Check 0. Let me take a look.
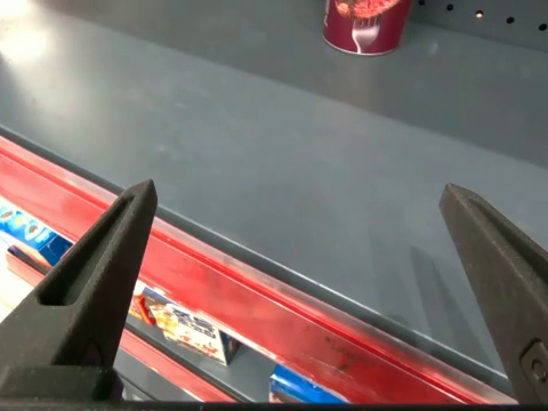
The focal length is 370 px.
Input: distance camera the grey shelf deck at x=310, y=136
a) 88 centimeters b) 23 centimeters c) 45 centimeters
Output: b
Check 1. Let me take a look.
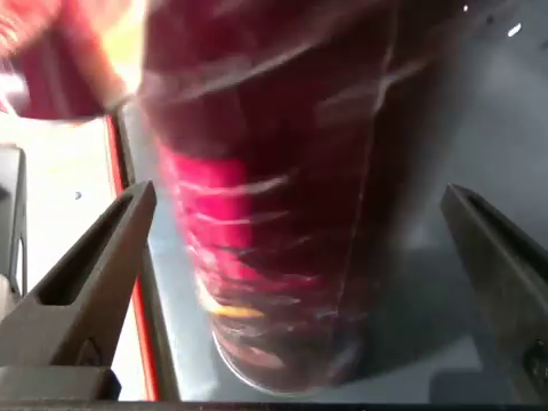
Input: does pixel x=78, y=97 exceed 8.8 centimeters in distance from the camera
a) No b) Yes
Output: b
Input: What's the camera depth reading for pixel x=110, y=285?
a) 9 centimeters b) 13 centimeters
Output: a
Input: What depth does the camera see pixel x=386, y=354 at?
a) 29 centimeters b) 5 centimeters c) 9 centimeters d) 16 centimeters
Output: d
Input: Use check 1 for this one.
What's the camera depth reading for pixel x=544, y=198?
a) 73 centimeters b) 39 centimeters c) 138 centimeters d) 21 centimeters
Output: d
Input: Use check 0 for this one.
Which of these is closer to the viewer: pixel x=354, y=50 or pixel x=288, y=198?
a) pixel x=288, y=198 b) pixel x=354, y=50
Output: a
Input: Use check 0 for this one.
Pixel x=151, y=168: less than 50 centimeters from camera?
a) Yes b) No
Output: a
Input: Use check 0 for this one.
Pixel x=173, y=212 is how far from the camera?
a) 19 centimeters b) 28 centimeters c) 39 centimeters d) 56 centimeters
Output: a
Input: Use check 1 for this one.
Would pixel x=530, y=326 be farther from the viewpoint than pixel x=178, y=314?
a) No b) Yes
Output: a
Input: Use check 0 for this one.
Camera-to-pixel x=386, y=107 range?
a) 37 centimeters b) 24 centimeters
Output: b
